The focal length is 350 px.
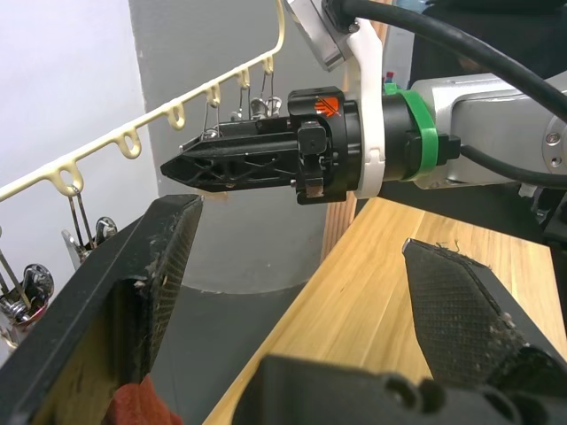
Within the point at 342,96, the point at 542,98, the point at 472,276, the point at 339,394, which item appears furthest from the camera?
the point at 342,96

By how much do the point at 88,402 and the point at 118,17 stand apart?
1039 mm

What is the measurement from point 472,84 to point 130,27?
0.957 meters

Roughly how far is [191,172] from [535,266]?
441mm

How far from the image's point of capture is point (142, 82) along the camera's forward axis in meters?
0.946

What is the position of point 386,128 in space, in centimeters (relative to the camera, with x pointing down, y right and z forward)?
(-4.0, 5.1, 17.1)

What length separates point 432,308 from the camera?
90mm

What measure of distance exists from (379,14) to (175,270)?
116 millimetres

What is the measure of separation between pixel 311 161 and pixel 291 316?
0.256 metres

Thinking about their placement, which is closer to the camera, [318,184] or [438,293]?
[438,293]

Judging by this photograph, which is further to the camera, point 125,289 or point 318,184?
point 318,184

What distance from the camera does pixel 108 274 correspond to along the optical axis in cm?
6.4

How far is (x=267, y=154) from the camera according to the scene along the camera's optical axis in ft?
0.558

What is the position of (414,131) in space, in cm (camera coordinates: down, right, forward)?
(-3.9, 6.5, 17.2)

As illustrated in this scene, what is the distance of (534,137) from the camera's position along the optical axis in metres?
0.168

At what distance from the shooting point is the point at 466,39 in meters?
0.117

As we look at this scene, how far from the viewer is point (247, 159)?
0.173 m

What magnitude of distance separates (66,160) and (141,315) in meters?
0.079

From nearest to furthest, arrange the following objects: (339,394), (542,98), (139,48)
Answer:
(339,394) → (542,98) → (139,48)

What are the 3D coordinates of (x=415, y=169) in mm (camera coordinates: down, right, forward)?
(-21, 68, 178)

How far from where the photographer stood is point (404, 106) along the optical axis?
0.176 metres

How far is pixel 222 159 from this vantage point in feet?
0.572

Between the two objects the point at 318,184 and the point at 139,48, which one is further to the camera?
the point at 139,48
